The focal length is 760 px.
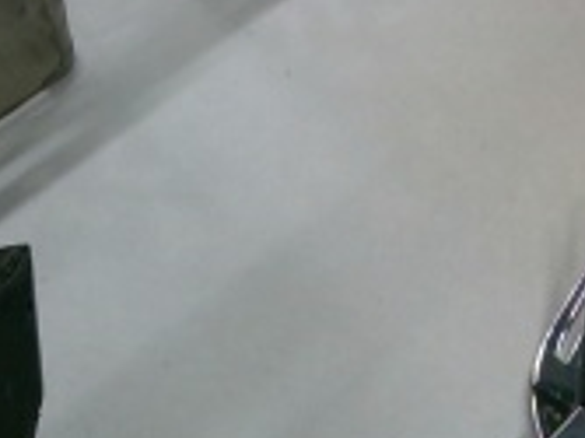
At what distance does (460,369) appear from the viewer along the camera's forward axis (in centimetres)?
19.2

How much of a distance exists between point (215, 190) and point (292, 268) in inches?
1.21

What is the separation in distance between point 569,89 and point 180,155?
4.72 inches

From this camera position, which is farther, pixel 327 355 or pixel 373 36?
pixel 373 36

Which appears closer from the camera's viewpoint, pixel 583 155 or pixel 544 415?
pixel 544 415

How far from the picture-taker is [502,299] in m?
0.202

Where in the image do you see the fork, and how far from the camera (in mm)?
(562,341), 198 mm

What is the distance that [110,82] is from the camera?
0.222 m

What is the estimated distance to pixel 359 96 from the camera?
228 millimetres

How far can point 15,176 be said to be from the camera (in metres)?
0.205

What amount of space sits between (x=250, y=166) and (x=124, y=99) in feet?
0.139

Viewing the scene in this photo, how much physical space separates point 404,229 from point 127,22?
10.5 cm

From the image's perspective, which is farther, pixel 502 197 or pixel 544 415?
pixel 502 197

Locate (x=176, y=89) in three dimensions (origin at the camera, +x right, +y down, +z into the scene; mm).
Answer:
(-34, -38, 223)

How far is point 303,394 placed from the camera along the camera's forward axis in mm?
186

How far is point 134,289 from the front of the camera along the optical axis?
0.194m

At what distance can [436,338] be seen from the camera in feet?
0.642

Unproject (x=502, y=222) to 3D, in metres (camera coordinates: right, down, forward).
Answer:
(0.058, 0.001, 0.213)
